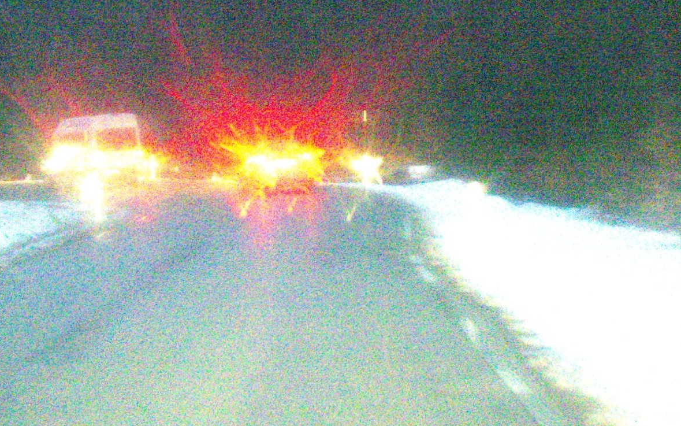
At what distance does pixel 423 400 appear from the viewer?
38.4 feet

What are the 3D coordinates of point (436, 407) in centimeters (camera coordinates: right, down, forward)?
(56, 111, 1144)

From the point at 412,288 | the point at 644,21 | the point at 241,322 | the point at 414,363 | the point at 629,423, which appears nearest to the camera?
the point at 629,423

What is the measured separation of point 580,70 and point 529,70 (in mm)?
1841

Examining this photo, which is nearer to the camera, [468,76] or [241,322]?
[241,322]

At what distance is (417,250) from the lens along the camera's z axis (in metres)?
27.1

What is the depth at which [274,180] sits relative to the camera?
53.1m

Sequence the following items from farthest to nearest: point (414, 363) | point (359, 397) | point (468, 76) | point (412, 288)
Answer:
1. point (468, 76)
2. point (412, 288)
3. point (414, 363)
4. point (359, 397)

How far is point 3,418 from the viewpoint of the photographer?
35.5 feet

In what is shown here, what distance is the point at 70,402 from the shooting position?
1150cm

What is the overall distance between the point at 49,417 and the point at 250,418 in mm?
1160

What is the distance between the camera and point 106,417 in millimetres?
10955

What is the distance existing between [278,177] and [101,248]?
45.2 ft

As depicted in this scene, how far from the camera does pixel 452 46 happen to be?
64486 millimetres

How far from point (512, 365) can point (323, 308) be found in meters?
3.85

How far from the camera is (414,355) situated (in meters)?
14.1

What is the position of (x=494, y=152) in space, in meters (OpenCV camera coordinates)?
(5.04, -1.97, 65.05)

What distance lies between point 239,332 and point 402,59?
49173 millimetres

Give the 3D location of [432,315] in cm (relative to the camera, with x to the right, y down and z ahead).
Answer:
(80, 88, 1718)

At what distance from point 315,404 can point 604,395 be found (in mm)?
1910

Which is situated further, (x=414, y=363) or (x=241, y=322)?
(x=241, y=322)

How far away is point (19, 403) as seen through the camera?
1151cm
